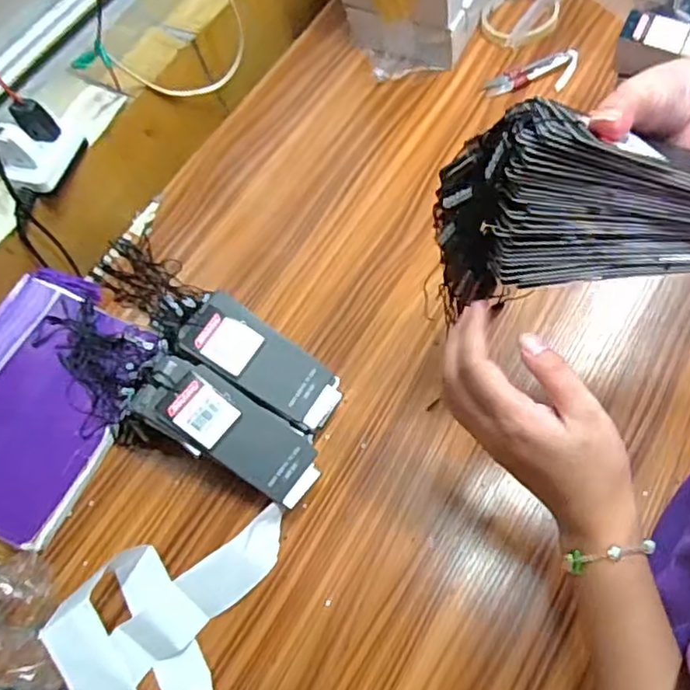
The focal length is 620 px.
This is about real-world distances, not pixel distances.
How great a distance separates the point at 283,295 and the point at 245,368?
0.126 m

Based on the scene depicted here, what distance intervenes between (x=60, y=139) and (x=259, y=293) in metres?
0.208

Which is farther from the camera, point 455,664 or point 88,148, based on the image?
point 88,148

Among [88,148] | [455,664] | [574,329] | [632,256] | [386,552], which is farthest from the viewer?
[88,148]

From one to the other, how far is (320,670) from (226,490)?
0.523 feet

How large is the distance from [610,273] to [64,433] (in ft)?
1.482

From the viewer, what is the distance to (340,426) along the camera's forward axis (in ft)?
1.707

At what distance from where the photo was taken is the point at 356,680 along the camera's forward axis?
1.391 feet

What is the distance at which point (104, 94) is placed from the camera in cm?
65.0

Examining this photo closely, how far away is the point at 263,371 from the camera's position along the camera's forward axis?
0.497 m

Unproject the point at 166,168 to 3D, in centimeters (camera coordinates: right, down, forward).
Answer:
(-17.6, -17.6, 70.0)

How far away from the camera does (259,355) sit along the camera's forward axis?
49.7 centimetres

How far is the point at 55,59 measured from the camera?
654mm

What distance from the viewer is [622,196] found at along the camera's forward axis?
1.022 feet

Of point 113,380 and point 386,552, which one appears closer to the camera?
point 386,552

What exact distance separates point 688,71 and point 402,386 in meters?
0.304

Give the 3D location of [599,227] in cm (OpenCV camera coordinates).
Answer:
(13.8, -6.2, 32.2)

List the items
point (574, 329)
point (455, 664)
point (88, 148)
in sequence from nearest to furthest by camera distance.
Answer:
point (455, 664) → point (574, 329) → point (88, 148)

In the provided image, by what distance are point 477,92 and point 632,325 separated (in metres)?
0.313

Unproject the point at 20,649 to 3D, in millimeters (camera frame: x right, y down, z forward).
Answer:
(-212, 205, 426)

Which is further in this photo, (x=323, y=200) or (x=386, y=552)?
(x=323, y=200)

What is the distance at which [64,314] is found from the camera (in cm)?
59.8

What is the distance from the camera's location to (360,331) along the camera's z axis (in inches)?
22.22
